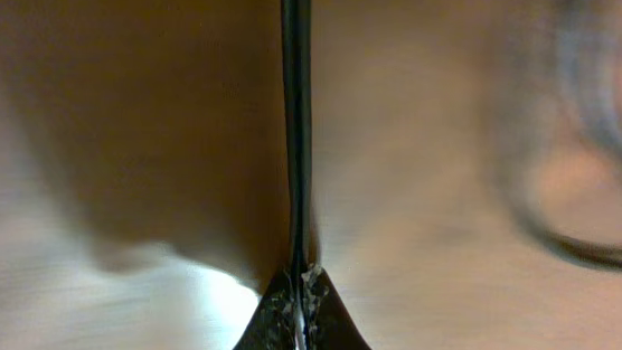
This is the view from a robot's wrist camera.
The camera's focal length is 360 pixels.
- How far from the camera would you say the spot at x=539, y=295 is? (Unit: metres)
- That's 0.142 m.
- Taking 0.06 m as the threshold, is the spot at x=493, y=252 beyond it from the camera? Write 1 for yes and 0 for no.
- 1
- Which is more close to camera, the spot at x=111, y=75 or the spot at x=347, y=304?
- The spot at x=111, y=75.
- 0.1 m: is the spot at x=270, y=81 farther than that from the camera? Write 1 for yes and 0 for no.
- 0
